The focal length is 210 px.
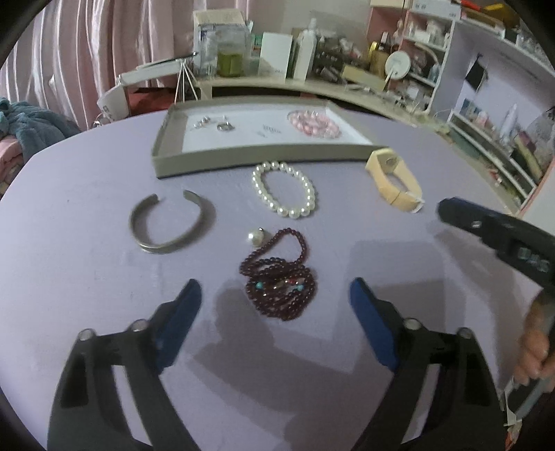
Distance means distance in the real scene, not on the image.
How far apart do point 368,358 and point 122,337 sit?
13.7 cm

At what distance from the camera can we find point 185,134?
0.26 metres

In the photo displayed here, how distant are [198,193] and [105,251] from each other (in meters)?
0.10

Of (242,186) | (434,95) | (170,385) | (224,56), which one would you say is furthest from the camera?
(434,95)

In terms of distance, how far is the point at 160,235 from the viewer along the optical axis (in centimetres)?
15.4

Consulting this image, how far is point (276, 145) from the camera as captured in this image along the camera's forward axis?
20.9cm

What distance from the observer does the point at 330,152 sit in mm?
236

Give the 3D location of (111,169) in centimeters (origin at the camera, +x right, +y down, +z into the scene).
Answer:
(-21.1, -7.3, 20.4)

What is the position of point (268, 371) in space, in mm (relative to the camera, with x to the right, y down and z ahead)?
(-5, 83, 102)

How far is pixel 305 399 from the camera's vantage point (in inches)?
3.62

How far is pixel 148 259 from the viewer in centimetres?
13.8

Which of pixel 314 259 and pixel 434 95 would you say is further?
pixel 434 95

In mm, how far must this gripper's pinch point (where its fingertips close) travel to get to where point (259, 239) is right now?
39

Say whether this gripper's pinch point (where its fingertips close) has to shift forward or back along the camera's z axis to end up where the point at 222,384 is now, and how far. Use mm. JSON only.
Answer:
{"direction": "back", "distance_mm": 37}

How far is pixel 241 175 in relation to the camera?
0.21m

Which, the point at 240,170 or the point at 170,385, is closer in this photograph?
the point at 170,385

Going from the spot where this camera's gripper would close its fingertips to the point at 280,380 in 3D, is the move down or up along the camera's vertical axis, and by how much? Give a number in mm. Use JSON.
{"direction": "down", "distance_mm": 54}

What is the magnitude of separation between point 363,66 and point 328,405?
1.30m

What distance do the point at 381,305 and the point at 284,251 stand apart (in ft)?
0.29

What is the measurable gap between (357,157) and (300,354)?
238mm

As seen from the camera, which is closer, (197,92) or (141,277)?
(141,277)

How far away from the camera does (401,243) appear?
17.8 cm

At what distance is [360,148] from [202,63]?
0.64 meters

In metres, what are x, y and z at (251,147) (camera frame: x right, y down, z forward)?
(-0.025, -0.080, 0.203)

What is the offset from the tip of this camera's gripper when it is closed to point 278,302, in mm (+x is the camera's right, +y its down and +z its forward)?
(1, 13, -1)

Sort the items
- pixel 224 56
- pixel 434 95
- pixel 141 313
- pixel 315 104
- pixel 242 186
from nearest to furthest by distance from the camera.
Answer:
pixel 141 313 < pixel 242 186 < pixel 315 104 < pixel 224 56 < pixel 434 95

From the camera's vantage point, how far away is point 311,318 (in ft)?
0.42
